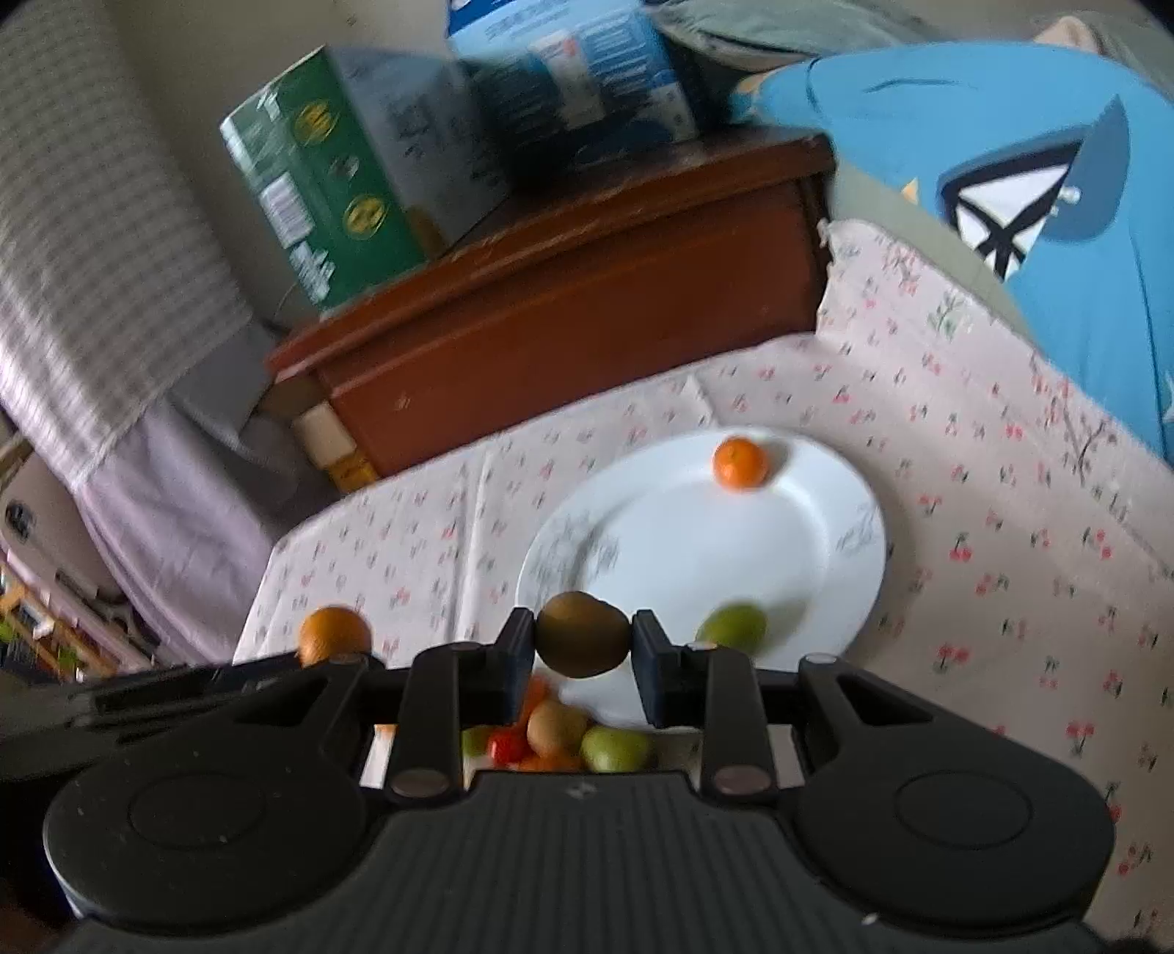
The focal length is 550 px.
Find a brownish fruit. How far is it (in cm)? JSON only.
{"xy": [580, 634], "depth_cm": 13.3}
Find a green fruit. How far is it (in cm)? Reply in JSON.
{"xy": [609, 750], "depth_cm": 21.2}
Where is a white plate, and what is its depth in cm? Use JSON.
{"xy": [650, 534], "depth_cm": 32.7}
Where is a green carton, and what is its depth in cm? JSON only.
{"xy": [368, 164], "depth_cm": 32.2}
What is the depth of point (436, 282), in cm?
38.0
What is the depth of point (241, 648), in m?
0.41
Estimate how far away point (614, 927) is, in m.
0.04
